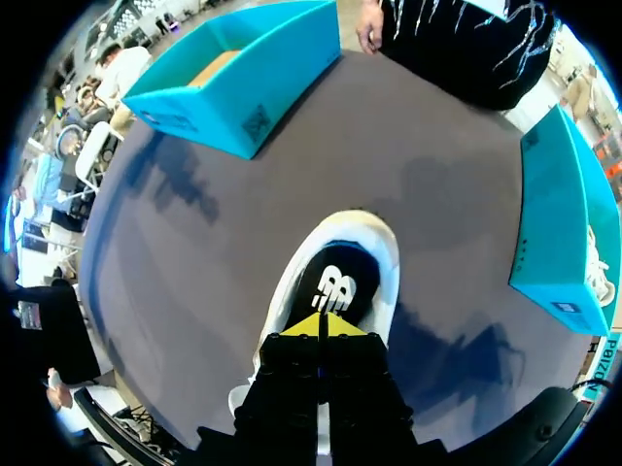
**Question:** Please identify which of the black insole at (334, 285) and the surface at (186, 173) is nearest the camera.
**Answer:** black insole at (334, 285)

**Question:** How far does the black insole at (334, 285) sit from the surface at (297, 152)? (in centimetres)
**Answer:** 18.8

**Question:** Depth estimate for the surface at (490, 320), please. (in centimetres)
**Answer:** 19.4

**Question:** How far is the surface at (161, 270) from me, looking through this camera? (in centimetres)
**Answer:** 25.1

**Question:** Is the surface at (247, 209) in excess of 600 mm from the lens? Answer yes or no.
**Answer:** no

